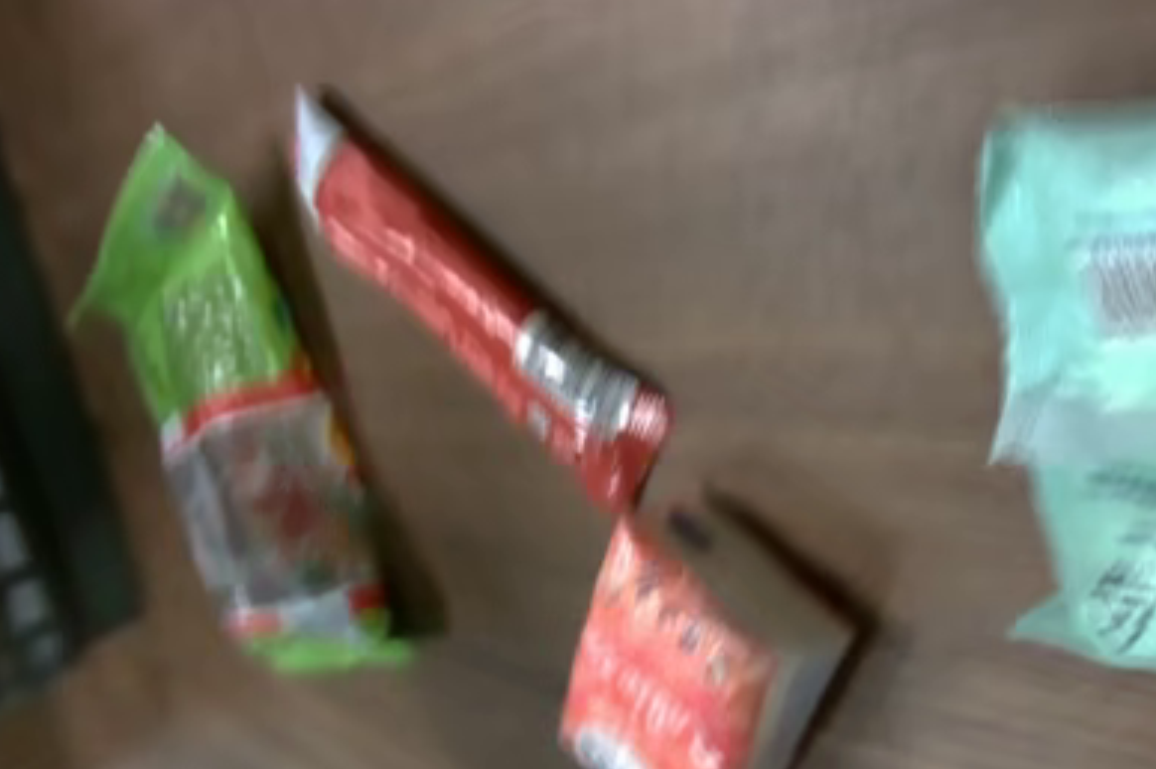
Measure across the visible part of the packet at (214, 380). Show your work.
True size ≈ 16.8 cm
Opposite edges: (121, 191), (354, 662)
Size in pixels = √((354 − 121)² + (662 − 191)²) = 525 px
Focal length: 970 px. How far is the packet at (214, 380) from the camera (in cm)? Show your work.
Distance from the camera = focal length × true size ÷ size in pixels = 970 × 16.8 ÷ 525 = 31.0 cm
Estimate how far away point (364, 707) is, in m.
0.38
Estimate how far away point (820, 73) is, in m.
0.17
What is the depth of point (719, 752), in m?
0.20
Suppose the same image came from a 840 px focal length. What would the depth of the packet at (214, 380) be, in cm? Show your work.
Distance from the camera = focal length × true size ÷ size in pixels = 840 × 16.8 ÷ 525 = 26.9 cm
